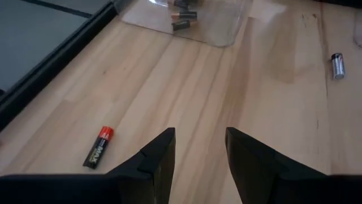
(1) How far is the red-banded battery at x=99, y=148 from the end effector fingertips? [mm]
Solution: 141 mm.
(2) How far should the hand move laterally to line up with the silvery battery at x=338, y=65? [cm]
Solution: Right: 23.1 cm.
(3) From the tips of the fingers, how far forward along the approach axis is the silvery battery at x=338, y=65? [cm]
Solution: 18.9 cm.
